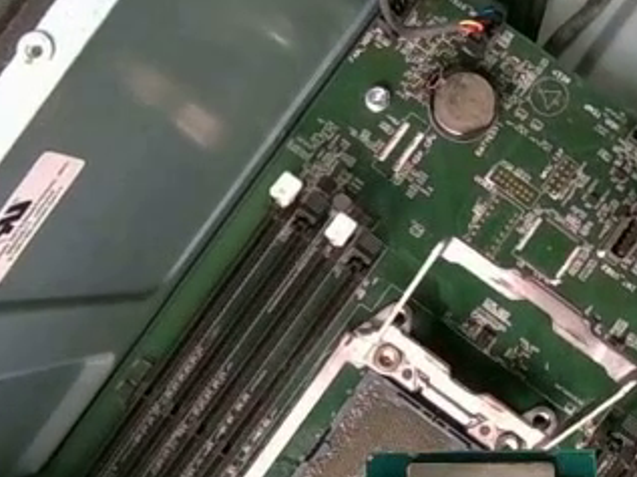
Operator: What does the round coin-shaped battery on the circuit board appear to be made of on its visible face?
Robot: Metal
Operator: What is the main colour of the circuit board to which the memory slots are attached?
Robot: Green
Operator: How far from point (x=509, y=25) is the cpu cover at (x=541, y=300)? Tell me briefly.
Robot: Around 3.7 inches.
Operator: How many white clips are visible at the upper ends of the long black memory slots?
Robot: There are two white clips visible.
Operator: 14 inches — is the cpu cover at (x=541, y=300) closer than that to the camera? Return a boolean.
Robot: True
